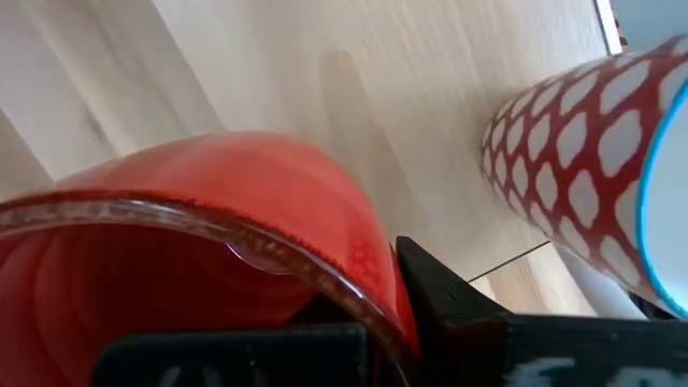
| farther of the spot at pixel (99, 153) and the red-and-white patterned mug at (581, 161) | spot at pixel (99, 153) |
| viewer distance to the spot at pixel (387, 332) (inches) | 2.4 |
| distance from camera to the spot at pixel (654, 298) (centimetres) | 9.2 |
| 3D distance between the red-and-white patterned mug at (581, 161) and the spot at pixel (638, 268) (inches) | 1.3 |
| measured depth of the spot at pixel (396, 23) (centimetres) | 16.9 |
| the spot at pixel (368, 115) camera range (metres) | 0.177 |
